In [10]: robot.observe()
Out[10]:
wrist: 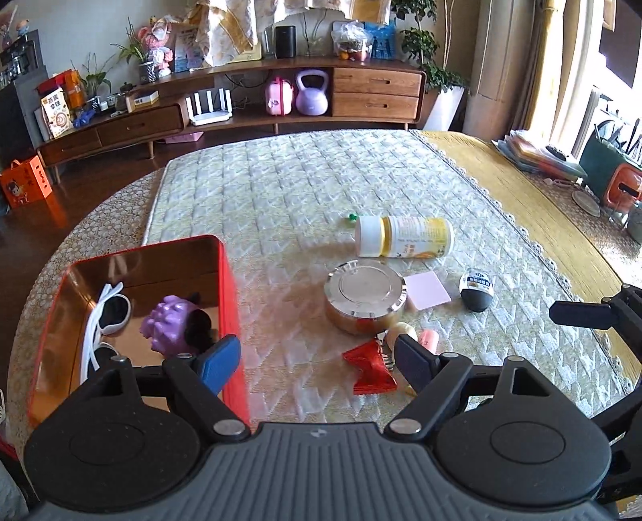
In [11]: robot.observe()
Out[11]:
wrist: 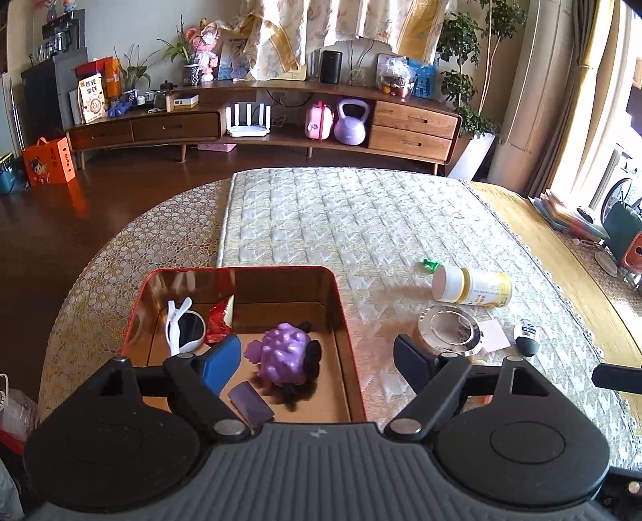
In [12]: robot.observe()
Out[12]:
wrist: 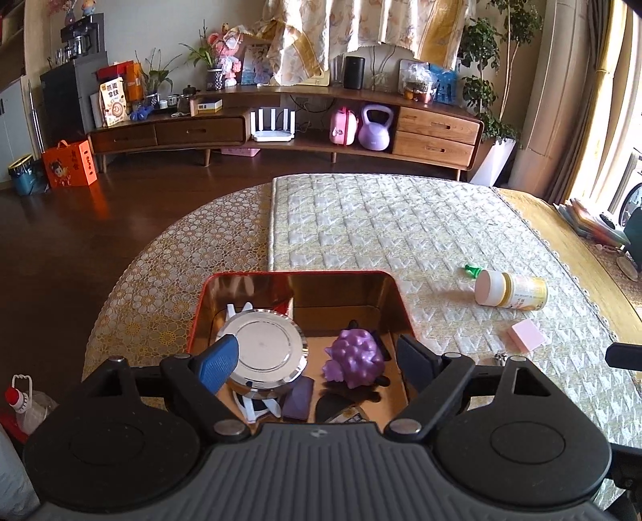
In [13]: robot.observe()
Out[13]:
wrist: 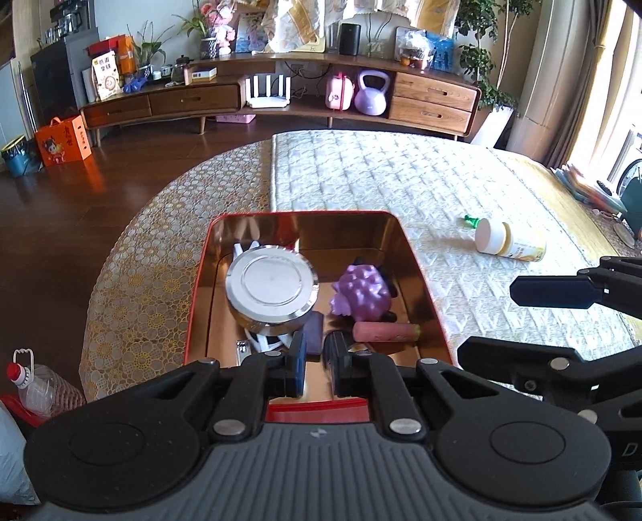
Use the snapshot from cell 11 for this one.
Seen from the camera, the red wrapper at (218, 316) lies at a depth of 27.0 centimeters.
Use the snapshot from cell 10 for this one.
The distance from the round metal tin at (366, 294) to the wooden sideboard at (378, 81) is 154.3 centimeters.
